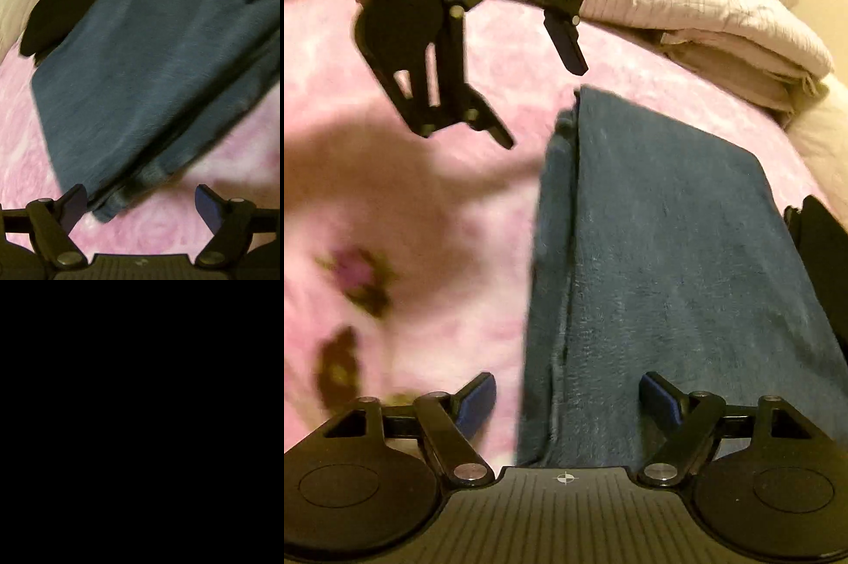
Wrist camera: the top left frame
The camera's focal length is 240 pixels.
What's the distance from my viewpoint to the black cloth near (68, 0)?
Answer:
38.2 cm.
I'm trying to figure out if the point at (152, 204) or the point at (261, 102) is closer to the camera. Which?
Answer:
The point at (261, 102).
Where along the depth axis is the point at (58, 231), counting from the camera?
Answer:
7.7 cm.
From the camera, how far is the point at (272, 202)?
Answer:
14.1 cm.
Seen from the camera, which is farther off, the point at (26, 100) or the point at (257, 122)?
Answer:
The point at (26, 100).
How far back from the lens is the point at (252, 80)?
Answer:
16.9 cm.
